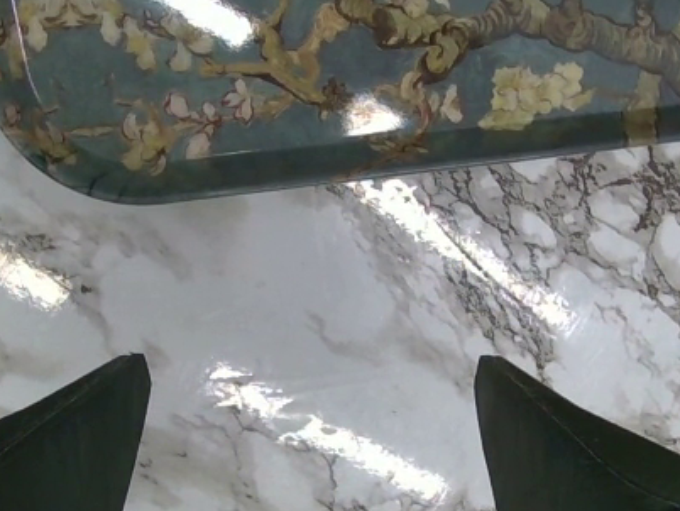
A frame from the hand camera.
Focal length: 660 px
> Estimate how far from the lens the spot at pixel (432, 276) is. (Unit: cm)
26.2 centimetres.
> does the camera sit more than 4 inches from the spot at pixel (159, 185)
Yes.
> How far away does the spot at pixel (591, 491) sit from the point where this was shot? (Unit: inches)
3.3 inches.
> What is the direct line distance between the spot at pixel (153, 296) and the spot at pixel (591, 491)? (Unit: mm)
181 millimetres.
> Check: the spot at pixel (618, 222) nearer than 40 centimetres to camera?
Yes.
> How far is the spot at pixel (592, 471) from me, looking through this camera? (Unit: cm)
8.3 centimetres.
